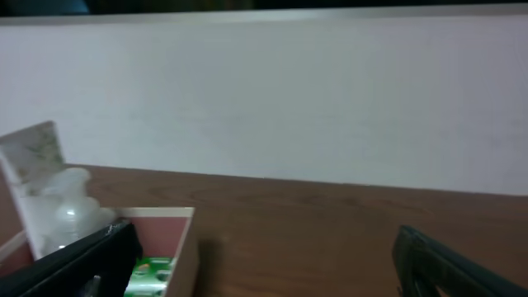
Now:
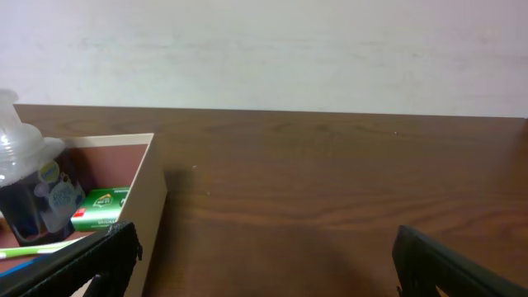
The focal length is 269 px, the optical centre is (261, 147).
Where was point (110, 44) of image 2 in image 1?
[157, 117]
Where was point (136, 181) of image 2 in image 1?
[177, 257]
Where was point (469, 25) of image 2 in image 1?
[493, 108]
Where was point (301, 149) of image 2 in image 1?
[330, 224]
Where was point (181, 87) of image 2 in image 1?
[215, 155]
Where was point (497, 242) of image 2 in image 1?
out of view
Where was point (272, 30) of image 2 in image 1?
[302, 108]
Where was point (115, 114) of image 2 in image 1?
[153, 178]
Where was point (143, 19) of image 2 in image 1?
[188, 97]
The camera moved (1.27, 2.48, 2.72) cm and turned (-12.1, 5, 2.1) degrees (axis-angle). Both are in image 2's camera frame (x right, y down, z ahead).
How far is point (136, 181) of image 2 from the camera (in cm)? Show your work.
Same point in image 1: (177, 257)
Lens distortion: small
With the camera's turn undone = (177, 257) rotated by (12.1, -5, -2.1) degrees = (160, 201)
Shift in x = 160 - 136 = 24 px
Pixels from centre = 160 - 261 = -101 px
Depth = (focal length × move right - pixels from centre × move ahead) / shift = (269 × 1.27 - (-101) × 2.72) / 24 = (341.63 - (-274.72)) / 24 = 616.35 / 24 = 25.7 cm
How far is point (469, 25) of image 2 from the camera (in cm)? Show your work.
Same point in image 1: (493, 108)
Lens distortion: small
With the camera's turn undone = (493, 108) rotated by (12.1, -5, -2.1) degrees = (464, 44)
Shift in y = 44 - 25 = 19 px
Pixels from centre = 44 - 147 = -103 px
Depth = (focal length × move down - pixels from centre × move ahead) / shift = (269 × 2.48 - (-103) × 2.72) / 19 = (667.12 - (-280.16)) / 19 = 947.28 / 19 = 49.9 cm
